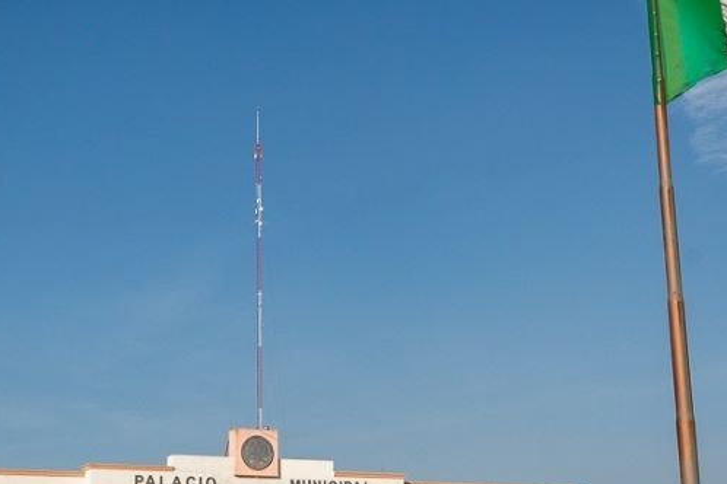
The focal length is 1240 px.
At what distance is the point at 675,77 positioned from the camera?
2912 cm

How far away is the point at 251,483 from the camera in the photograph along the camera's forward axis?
7451 centimetres

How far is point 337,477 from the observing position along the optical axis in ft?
252

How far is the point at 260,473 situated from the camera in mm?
74664

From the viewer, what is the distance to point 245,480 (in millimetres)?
74448

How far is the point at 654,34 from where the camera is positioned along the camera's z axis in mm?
29559

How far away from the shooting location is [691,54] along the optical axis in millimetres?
28886

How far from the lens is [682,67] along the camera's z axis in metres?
29.0

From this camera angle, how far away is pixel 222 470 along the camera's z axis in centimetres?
7412
